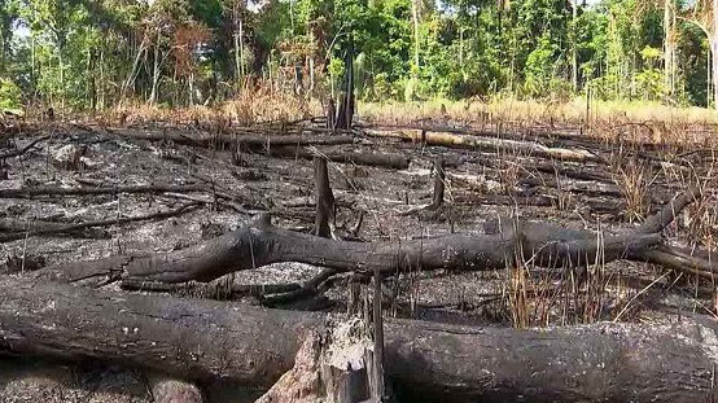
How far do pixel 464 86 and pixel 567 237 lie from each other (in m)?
17.3

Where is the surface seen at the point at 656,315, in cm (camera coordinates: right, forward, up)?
(117, 253, -45)

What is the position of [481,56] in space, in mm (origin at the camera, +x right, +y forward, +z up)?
(4450, 23097, 5282)

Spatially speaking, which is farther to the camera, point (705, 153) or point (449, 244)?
point (705, 153)

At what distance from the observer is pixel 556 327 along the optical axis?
76.6 inches

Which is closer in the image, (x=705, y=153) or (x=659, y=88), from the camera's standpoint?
(x=705, y=153)

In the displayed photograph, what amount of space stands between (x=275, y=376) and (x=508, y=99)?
14.3 meters

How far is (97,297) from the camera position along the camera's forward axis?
6.40 ft

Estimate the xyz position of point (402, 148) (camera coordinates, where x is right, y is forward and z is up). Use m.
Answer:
(0.46, 6.83, 0.57)

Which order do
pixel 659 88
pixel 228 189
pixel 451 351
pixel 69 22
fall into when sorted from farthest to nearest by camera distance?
pixel 659 88 → pixel 69 22 → pixel 228 189 → pixel 451 351

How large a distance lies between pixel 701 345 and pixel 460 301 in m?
0.99

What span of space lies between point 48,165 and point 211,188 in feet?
6.44

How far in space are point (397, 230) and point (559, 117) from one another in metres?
10.3

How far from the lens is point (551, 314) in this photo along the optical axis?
7.90 ft

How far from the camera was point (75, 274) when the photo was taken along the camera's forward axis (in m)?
2.28

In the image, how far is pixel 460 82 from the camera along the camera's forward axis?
64.7 feet

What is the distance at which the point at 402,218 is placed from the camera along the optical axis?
161 inches

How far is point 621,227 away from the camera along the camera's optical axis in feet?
12.7

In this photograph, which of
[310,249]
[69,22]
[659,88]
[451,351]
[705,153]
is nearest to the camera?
[451,351]

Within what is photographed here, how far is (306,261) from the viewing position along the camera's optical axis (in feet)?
7.94

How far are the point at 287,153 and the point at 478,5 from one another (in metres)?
21.0

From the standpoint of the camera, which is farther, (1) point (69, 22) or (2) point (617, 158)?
(1) point (69, 22)

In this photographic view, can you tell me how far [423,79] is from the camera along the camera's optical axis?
17575 mm
